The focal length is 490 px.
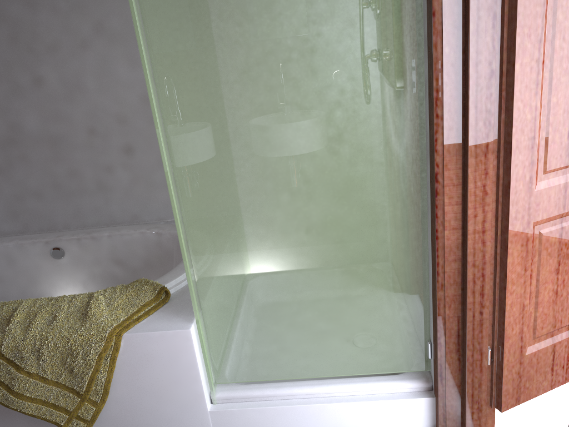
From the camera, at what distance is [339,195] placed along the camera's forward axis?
1.44 metres

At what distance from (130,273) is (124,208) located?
35 centimetres

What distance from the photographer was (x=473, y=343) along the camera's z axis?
4.74 feet

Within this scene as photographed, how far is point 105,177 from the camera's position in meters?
2.51

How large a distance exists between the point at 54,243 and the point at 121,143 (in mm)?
593

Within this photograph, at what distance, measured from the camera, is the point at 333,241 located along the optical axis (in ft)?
4.91

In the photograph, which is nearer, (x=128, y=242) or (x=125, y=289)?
(x=125, y=289)

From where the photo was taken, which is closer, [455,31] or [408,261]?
[455,31]

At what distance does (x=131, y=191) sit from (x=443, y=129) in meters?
1.74

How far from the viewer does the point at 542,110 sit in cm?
124

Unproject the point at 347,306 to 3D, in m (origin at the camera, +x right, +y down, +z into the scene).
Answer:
(0.20, 0.29, 1.57)

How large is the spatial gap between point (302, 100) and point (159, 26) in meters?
0.43

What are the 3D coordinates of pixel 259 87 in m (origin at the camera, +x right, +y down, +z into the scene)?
(-0.07, -0.34, 1.35)

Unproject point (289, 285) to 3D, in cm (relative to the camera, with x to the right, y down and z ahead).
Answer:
(1, 23, 156)

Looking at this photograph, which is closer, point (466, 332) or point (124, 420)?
point (466, 332)

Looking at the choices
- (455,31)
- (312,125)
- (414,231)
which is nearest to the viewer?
(455,31)

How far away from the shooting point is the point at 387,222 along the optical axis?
147 centimetres

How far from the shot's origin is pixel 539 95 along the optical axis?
121 cm

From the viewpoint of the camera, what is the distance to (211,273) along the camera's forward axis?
1556mm

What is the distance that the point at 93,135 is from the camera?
244cm

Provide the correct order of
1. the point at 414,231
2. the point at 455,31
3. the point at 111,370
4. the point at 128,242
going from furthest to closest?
the point at 128,242, the point at 111,370, the point at 414,231, the point at 455,31

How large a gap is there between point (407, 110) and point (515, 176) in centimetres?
33

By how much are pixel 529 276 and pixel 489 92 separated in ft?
1.76
